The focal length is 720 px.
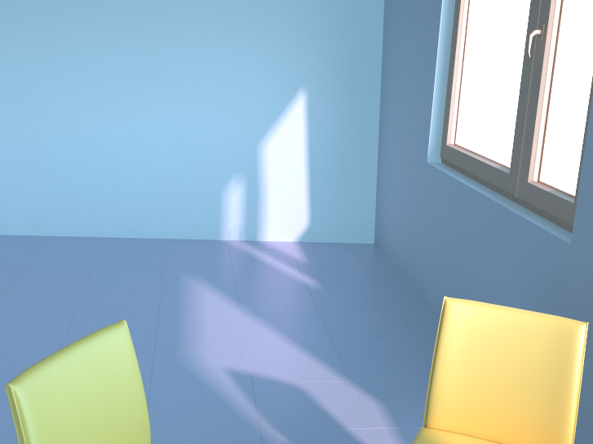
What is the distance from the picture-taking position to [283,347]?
3152mm

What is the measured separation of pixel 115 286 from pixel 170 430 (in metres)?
1.46

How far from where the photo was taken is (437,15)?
11.8ft

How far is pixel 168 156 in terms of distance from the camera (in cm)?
453

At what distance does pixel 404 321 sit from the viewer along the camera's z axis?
3511 millimetres

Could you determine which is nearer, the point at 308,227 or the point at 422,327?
the point at 422,327

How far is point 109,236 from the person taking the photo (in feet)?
15.2

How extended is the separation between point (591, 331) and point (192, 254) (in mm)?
2647

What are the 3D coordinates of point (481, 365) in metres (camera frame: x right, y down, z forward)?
(0.46, 0.35, 1.79)

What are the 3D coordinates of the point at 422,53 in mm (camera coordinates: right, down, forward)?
(671, -896, 3828)

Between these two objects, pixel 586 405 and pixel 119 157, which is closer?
pixel 586 405

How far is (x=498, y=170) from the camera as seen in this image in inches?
118

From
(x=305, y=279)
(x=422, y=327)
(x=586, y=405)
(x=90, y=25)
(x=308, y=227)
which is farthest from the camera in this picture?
(x=308, y=227)

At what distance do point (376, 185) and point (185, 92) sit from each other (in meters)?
1.37

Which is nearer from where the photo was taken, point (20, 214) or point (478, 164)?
point (478, 164)

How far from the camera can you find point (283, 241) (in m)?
4.74

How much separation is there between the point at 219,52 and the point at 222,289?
5.16 ft

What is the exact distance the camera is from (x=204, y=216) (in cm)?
465

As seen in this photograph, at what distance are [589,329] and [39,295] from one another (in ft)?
8.45

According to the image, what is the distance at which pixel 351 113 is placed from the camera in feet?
15.3

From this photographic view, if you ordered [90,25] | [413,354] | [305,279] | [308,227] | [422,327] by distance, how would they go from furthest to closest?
1. [308,227]
2. [90,25]
3. [305,279]
4. [422,327]
5. [413,354]

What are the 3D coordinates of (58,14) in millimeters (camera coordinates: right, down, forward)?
(-1433, -1252, 4327)

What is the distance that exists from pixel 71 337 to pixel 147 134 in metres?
1.71
